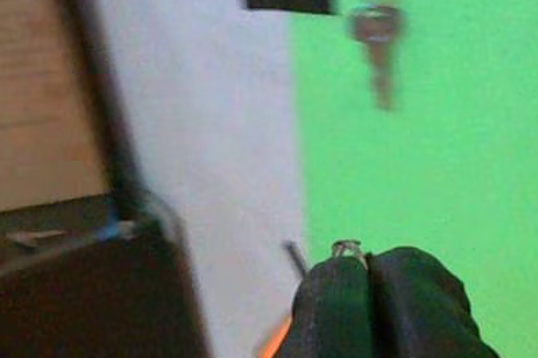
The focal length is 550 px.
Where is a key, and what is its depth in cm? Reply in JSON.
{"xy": [375, 25], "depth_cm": 26.1}
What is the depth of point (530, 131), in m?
0.221
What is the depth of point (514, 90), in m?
0.221
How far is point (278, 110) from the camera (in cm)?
38.6
